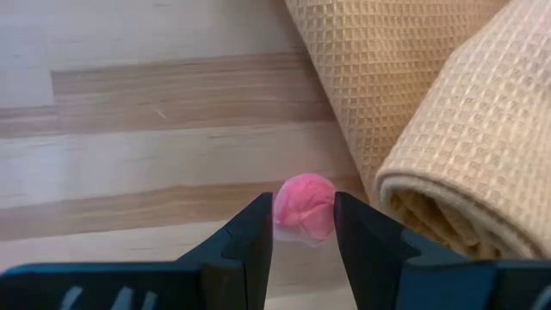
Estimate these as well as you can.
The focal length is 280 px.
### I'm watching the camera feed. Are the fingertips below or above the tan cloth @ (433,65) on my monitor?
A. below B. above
A

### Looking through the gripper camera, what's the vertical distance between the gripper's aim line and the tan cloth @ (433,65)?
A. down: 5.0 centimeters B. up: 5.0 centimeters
B

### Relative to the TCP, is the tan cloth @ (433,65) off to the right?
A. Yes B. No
A

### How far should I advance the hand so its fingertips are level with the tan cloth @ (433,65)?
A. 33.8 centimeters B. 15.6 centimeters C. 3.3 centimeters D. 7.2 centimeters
C

